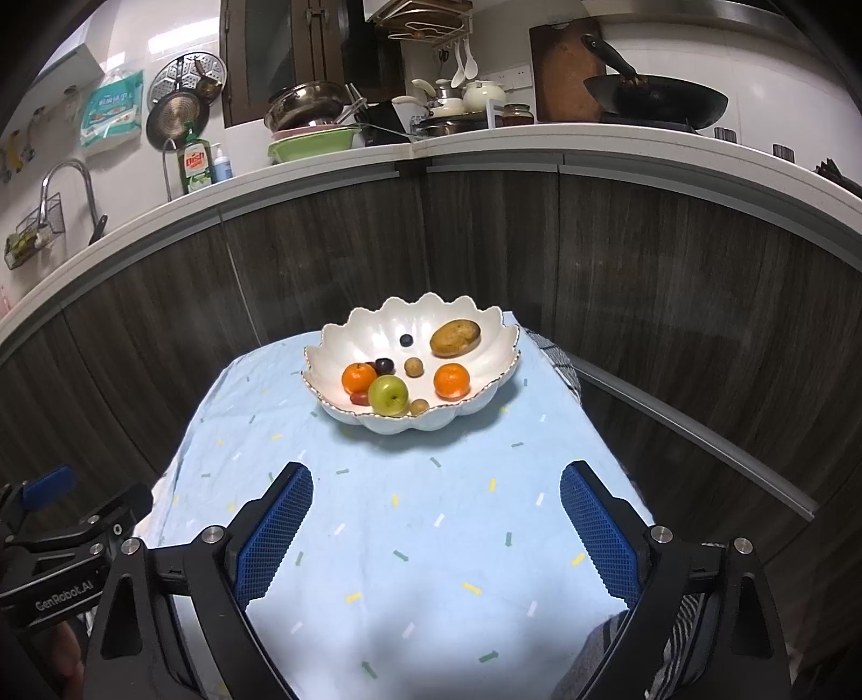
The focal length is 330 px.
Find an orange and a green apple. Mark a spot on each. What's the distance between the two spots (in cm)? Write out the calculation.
Orange: at (453, 377), depth ≈ 40.0 cm
Green apple: at (387, 392), depth ≈ 37.9 cm
Gap in the image plane ≈ 7.8 cm
Depth gap = 40.0 - 37.9 = 2.1 cm
Distance = sqrt(gap in the image plane^2 + depth gap^2) = sqrt(7.8^2 + 2.1^2) = 8.1 cm
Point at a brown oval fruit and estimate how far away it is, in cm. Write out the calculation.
Location: (459, 336)
Edges: (431, 350), (479, 326)
Apparent span = sqrt((479 - 431)^2 + (350 - 326)^2) = 54 px
True span ≈ 7.8 cm
Depth = focal length * true span / apparent span = 330 * 7.8 / 54 = 47.7 cm
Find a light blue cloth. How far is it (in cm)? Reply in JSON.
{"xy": [420, 630], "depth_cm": 19.7}
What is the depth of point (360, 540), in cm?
27.2
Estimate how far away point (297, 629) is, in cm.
19.4
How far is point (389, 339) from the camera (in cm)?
53.1
